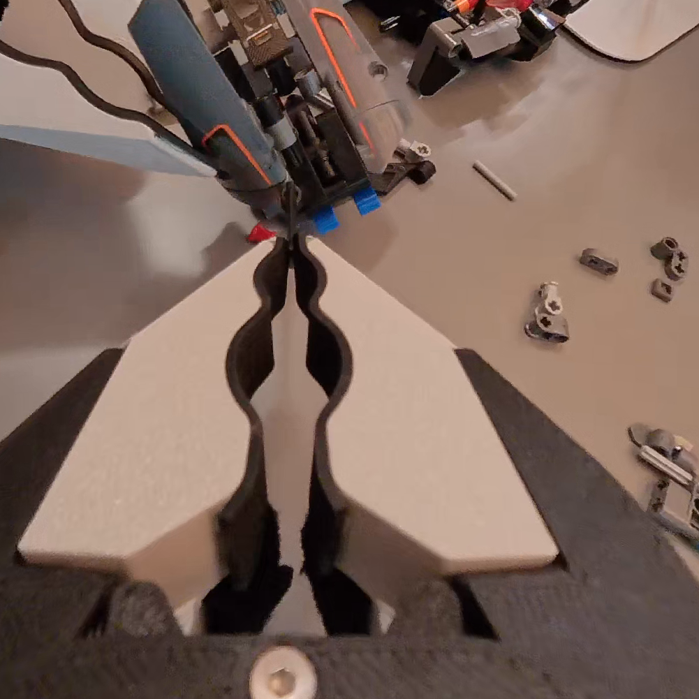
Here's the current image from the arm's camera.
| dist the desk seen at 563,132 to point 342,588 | 23 cm |
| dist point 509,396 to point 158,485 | 5 cm |
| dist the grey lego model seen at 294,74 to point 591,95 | 19 cm |
